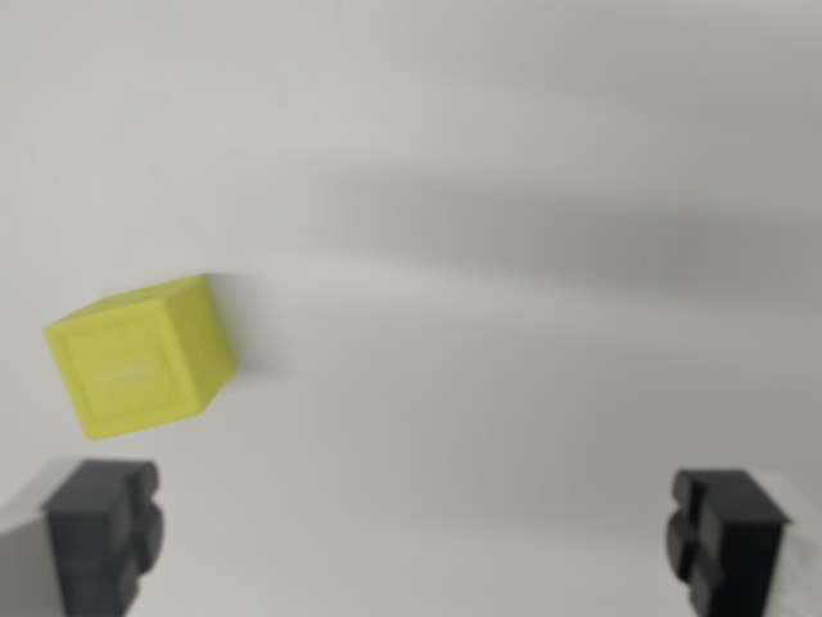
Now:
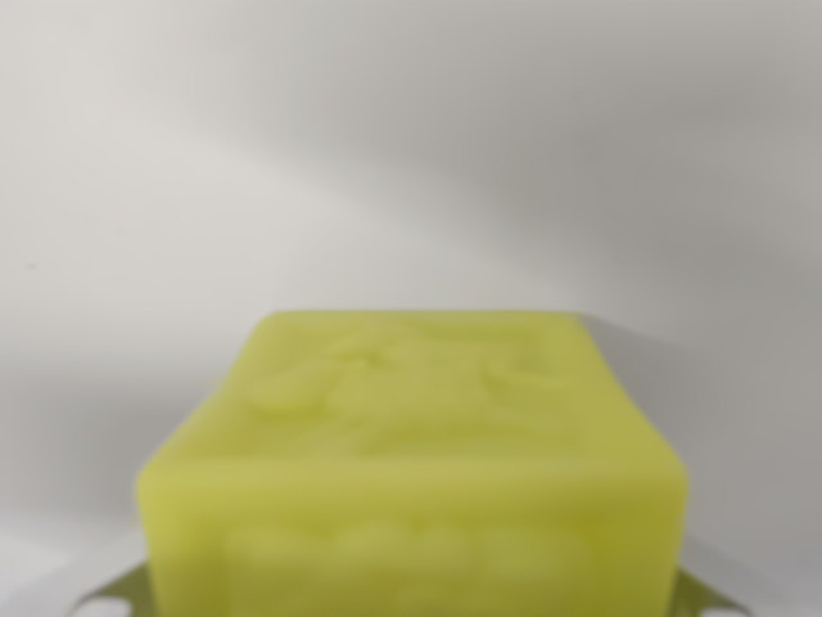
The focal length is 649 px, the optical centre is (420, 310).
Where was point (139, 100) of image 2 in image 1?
[35, 238]
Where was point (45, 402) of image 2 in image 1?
[31, 346]
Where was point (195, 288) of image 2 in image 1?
[69, 294]
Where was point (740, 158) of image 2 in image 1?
[228, 209]
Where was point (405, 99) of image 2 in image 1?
[115, 217]
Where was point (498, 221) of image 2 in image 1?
[160, 247]
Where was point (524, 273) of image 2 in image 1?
[175, 262]
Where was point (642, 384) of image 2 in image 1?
[230, 291]
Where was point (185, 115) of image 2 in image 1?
[50, 238]
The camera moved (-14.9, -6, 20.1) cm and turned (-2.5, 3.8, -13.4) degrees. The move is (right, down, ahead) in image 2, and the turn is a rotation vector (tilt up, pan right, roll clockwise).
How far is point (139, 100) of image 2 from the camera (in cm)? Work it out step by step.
Match in image 1: (35, 238)
Lens distortion: small
With the camera's turn undone = (35, 238) rotated by (2.5, -3.8, 13.4) degrees = (3, 109)
Shift in x = 3 - 139 = -136 px
Pixels from centre = 3 - 420 = -417 px
Depth = (focal length × move right - pixels from centre × move ahead) / shift = (649 × (-14.9) - (-417) × 20.1) / (-136) = (-9670.1 - (-8381.7)) / (-136) = -1288.4 / (-136) = 9.5 cm
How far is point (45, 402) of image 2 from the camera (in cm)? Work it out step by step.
Match in image 1: (31, 346)
Lens distortion: small
With the camera's turn undone = (31, 346) rotated by (2.5, -3.8, 13.4) degrees = (-25, 218)
Shift in y = 218 - 402 = -184 px
Pixels from centre = 218 - 310 = -92 px
Depth = (focal length × move down - pixels from centre × move ahead) / shift = (649 × (-6) - (-92) × 20.1) / (-184) = (-3894 - (-1849.2)) / (-184) = -2044.8 / (-184) = 11.1 cm
